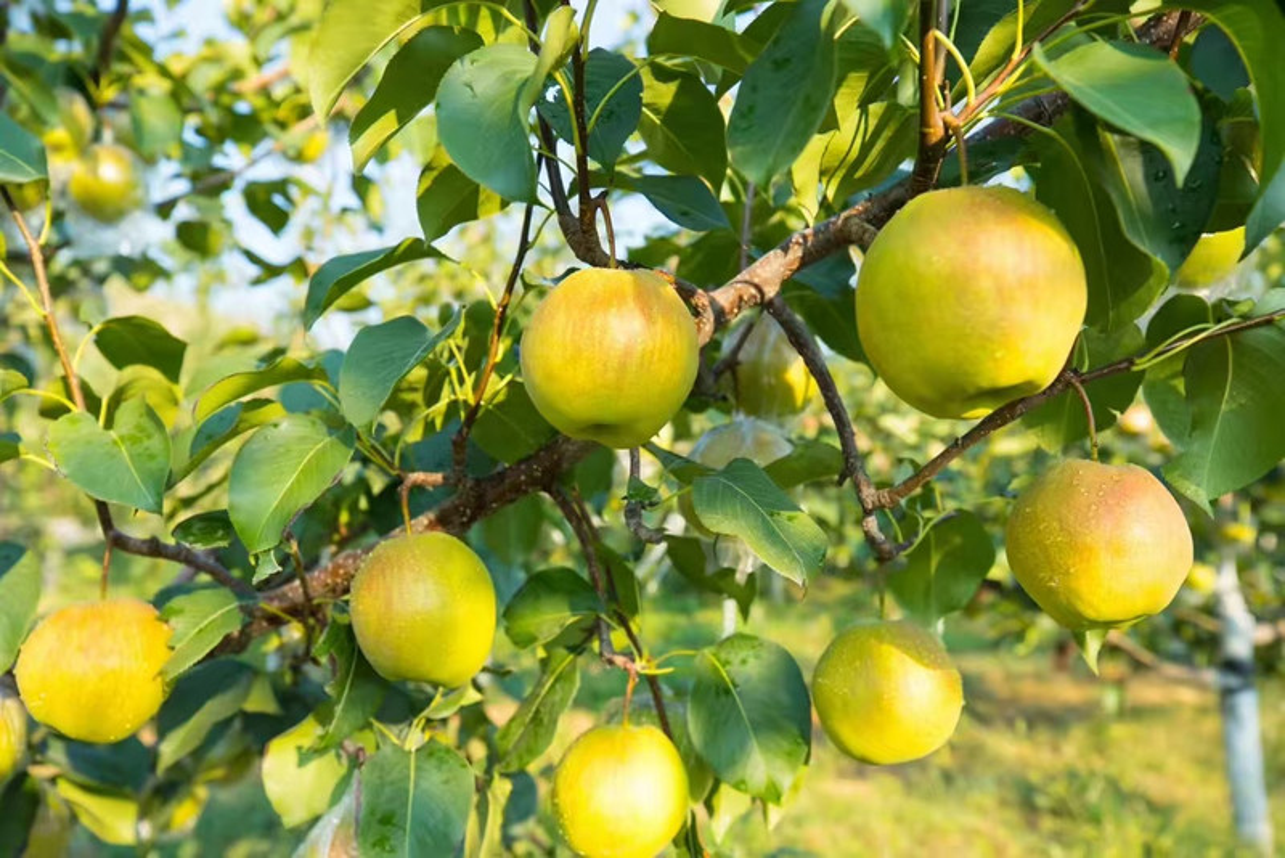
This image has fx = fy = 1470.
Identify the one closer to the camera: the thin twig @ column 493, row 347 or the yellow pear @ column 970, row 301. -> The yellow pear, I think.
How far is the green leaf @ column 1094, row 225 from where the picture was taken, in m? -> About 0.559 m.
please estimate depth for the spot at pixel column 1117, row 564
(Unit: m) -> It's about 0.566 m away.
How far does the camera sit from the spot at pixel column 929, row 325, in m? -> Roughly 0.505 m from the viewpoint.
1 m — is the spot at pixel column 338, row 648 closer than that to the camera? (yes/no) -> Yes.
